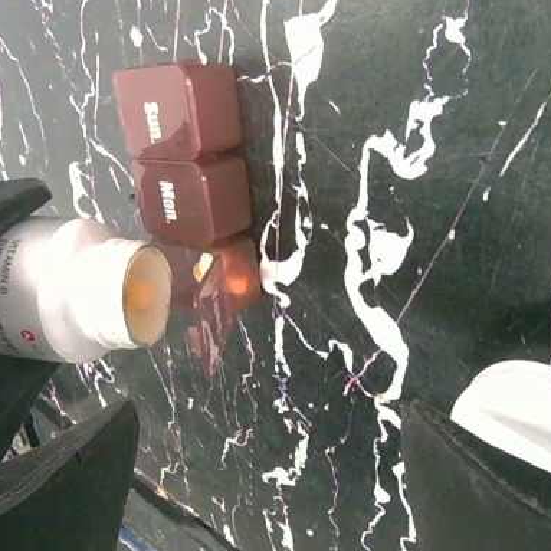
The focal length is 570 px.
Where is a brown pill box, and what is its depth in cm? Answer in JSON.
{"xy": [177, 108], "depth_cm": 17.2}
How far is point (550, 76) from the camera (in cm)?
12.0
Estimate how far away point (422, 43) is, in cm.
13.6
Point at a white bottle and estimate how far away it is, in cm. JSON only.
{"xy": [62, 289], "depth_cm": 17.5}
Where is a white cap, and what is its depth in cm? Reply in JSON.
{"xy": [522, 407], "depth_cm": 14.5}
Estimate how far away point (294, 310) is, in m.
0.207
